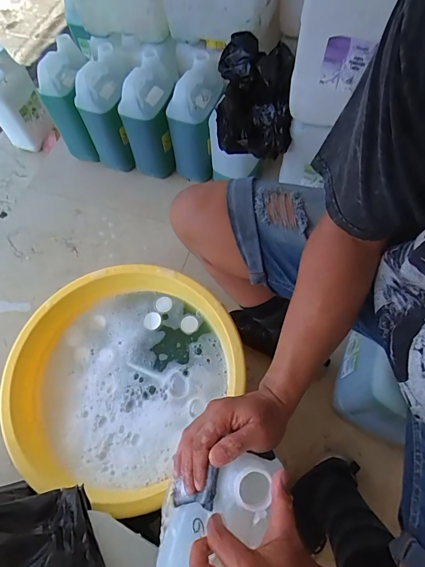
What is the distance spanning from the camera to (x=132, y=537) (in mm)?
546

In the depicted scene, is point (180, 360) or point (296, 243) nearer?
point (296, 243)

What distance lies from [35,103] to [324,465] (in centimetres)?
155.9

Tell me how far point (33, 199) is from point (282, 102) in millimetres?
860

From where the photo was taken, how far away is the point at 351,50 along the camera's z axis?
626mm

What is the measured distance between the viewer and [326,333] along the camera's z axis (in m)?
0.428

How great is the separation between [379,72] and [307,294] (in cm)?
23.8

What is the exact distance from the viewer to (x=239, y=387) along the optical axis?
70.0cm

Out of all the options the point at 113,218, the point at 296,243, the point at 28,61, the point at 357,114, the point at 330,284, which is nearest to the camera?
the point at 357,114

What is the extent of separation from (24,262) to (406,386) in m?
1.064

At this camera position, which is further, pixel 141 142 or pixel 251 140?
pixel 141 142

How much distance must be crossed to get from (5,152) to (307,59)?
52.22 inches

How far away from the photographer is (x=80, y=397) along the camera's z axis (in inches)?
30.94

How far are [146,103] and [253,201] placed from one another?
1.849ft

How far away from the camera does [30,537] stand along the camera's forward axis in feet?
1.540

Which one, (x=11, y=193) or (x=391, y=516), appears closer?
(x=391, y=516)

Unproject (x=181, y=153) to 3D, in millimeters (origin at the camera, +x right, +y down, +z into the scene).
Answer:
(-94, -392, 1071)

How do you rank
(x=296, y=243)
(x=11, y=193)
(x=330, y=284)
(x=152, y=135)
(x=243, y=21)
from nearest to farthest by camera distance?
(x=330, y=284), (x=296, y=243), (x=243, y=21), (x=152, y=135), (x=11, y=193)

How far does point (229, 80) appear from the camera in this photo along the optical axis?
0.861 metres

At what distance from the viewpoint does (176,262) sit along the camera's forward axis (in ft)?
3.574

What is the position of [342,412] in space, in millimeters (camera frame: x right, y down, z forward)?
(284, 280, 775)

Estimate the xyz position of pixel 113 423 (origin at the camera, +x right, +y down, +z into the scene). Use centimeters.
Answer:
(-20.9, 29.5, 74.9)

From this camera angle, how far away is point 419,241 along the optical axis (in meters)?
0.304
